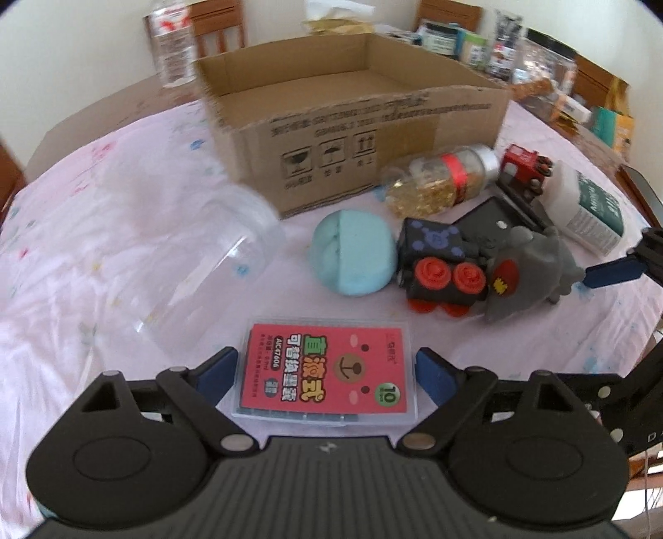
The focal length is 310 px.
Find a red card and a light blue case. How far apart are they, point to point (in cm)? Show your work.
Red card: at (327, 371), depth ≈ 13.6 cm
Light blue case: at (352, 253), depth ≈ 16.7 cm
Difference in the image plane ≈ 5.7 cm
Depth difference = 16.7 - 13.6 = 3.1 cm
Straight-line distance = √(difference in the image plane² + depth difference²) = √(5.7² + 3.1²) = 6.5 cm
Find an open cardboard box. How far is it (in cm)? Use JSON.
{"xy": [352, 116], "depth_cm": 16.8}
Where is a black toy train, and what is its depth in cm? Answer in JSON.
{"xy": [439, 270], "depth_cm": 15.2}
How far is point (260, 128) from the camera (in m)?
0.15
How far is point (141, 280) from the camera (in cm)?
12.4
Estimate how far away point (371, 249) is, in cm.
16.9
